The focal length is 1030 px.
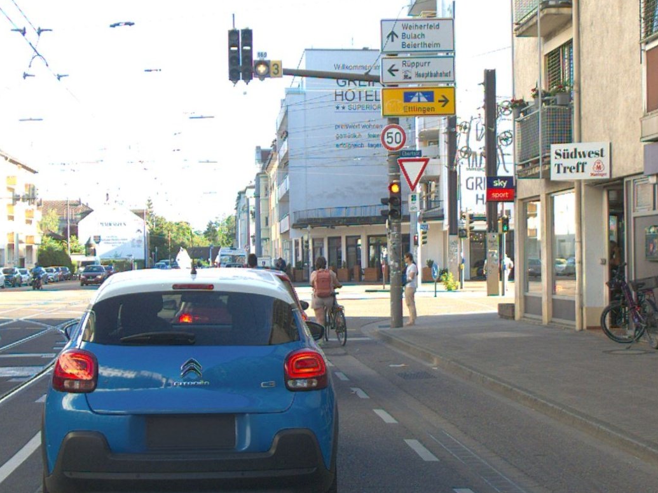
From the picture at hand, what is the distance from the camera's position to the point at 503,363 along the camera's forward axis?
46.7 feet

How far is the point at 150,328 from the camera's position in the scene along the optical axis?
564 centimetres

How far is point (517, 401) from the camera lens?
37.7ft

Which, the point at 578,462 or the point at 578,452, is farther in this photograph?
the point at 578,452

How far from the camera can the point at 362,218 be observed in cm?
6682

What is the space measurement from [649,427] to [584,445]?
57cm

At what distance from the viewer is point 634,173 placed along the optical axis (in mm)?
16910

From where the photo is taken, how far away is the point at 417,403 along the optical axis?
1176 cm

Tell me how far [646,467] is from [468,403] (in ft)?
12.0

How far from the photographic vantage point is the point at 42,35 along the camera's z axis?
59.4 ft

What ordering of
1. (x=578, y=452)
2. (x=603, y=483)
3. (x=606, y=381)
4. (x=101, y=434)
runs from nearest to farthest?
(x=101, y=434), (x=603, y=483), (x=578, y=452), (x=606, y=381)

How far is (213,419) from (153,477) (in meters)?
0.42

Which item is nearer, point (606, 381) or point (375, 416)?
point (375, 416)

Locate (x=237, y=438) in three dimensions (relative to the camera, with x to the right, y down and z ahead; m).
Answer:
(-0.49, 0.98, 5.46)

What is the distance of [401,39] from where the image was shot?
23.4 metres

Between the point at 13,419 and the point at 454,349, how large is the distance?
8.28 meters

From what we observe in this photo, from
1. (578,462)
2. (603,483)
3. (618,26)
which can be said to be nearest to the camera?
(603,483)

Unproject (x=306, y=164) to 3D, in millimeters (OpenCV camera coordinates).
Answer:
(-1640, -5613, 74218)

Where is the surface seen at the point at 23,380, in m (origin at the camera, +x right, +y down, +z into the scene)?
(-4.03, 1.69, 13.42)

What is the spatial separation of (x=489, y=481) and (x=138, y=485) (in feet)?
10.3

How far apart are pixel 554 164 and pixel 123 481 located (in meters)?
13.9

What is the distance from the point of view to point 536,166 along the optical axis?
20.1 meters

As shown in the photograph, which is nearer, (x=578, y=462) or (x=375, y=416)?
(x=578, y=462)
